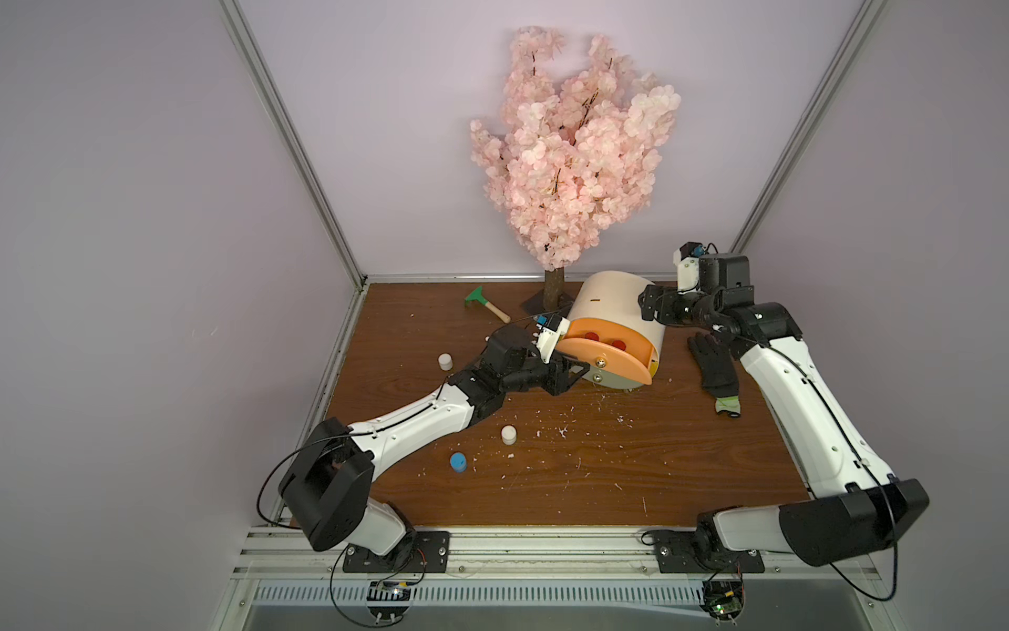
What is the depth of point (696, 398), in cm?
96.0
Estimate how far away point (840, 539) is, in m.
0.389
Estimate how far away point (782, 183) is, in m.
0.968
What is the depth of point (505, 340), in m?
0.615
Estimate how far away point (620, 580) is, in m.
0.722
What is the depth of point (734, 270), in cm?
54.2
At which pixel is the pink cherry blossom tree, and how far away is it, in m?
(565, 162), 0.665 m
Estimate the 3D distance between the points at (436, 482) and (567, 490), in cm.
28.7
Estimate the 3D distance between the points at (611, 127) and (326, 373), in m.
0.953
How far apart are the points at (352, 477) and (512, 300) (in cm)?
78.1
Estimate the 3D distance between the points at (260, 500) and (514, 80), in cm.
75.8
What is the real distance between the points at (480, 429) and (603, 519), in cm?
32.7
